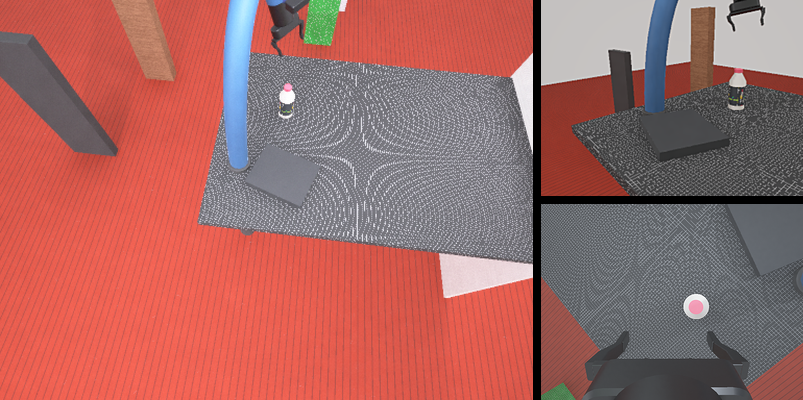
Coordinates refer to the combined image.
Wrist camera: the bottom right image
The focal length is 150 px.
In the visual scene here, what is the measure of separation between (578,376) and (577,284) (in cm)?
125.2

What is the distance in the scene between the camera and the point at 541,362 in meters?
1.459

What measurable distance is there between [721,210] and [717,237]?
82 millimetres

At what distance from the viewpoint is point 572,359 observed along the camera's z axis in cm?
140.5

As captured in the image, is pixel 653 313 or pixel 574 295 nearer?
pixel 653 313

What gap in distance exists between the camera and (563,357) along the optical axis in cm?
142.1

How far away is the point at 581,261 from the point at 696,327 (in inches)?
17.49

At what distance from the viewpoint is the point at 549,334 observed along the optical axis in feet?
4.750

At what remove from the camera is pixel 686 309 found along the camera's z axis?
35.0 centimetres

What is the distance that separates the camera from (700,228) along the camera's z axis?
46.3 centimetres

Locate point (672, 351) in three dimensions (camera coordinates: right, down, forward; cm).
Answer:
(-0.1, 15.3, 47.4)

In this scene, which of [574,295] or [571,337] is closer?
[574,295]

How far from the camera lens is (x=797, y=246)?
39.7cm

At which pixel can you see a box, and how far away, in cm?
[768, 234], 40.8 cm

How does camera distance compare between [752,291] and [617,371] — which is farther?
[752,291]

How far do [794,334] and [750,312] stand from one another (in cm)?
12.2

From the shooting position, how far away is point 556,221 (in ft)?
1.787

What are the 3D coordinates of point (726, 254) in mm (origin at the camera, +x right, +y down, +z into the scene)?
(160, -138, 450)

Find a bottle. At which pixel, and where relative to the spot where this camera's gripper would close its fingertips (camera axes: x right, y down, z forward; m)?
(696, 306), offset (0.054, -0.031, 0.133)
